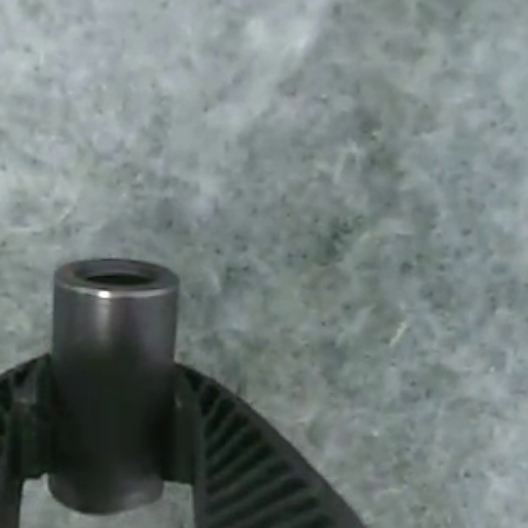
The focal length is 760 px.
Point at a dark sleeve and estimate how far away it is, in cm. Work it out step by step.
Location: (112, 337)
Opposite edges: (109, 514), (117, 260)
Span in the image = sqrt((117 - 109)**2 + (514 - 260)**2) = 254 px
Real span ~ 3.9 cm
Distance = focal length * real span / span in the image = 760 * 3.9 / 254 = 11.7 cm
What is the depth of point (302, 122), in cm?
13.8
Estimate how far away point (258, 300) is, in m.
0.139
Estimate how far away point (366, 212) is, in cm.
14.0
